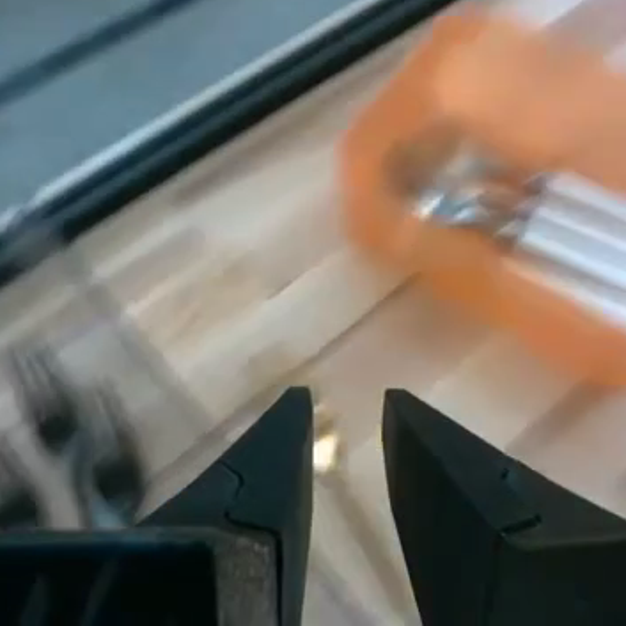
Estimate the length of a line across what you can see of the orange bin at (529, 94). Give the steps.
Actual size ~ 13.8 cm
Opposite edges: (500, 327), (625, 74)
Apparent size = sqrt((625 - 500)**2 + (327 - 74)**2) = 282 px
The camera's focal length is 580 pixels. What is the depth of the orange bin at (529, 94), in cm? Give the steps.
Depth = focal length * actual size / apparent size = 580 * 13.8 / 282 = 28.4 cm
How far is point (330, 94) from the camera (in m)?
0.35
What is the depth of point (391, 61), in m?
0.36
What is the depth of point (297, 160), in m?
0.34
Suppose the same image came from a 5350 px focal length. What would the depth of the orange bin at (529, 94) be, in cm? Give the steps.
Depth = focal length * actual size / apparent size = 5350 * 13.8 / 282 = 261.8 cm
